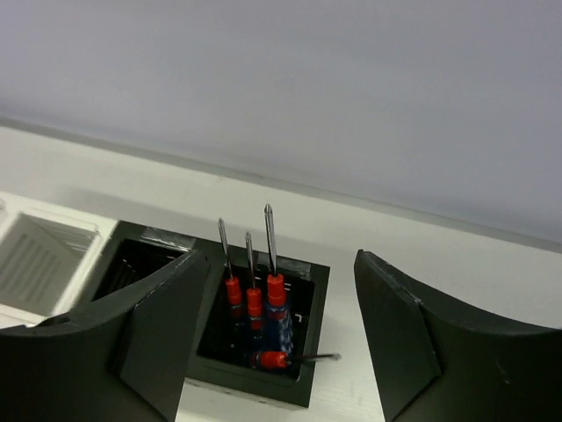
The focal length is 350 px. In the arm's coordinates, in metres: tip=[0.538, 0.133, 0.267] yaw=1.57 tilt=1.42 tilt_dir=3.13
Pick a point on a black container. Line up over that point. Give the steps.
Black container: pixel (137, 250)
Spot straight below the gripper: (269, 339)
Offset right in the image ≈ -0.118 m
Offset up in the image ≈ 0.070 m
Image right, in the arm's axes = (cos(yaw), sin(yaw)) = (cos(1.57), sin(1.57)) = (0.001, 1.000)
Image up, in the arm's axes = (-sin(yaw), cos(yaw)) = (-1.000, 0.001)
Move = offset right × image right + offset up × image up = -0.118 × (0.001, 1.000) + 0.070 × (-1.000, 0.001) = (-0.070, -0.118) m
Goal = tip + move = (0.538, 0.133) + (-0.070, -0.118) = (0.468, 0.015) m
Distance to move = √((-0.070)² + (-0.118)²) = 0.137 m
Already lined up (within 0.02 m)? 0.137 ≥ 0.02, so no
